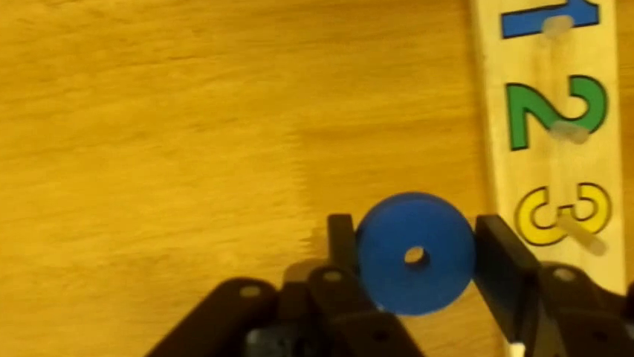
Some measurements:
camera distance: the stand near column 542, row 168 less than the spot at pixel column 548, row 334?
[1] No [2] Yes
[1]
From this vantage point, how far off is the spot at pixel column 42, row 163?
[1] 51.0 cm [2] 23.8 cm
[2]
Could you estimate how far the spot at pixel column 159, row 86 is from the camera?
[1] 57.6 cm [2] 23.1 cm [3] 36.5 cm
[2]
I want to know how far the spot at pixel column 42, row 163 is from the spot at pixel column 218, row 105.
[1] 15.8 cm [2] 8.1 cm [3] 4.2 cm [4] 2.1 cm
[2]
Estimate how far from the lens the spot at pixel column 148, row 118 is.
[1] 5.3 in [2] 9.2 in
[2]
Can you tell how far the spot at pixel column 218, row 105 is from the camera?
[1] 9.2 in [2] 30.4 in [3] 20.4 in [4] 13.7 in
[1]
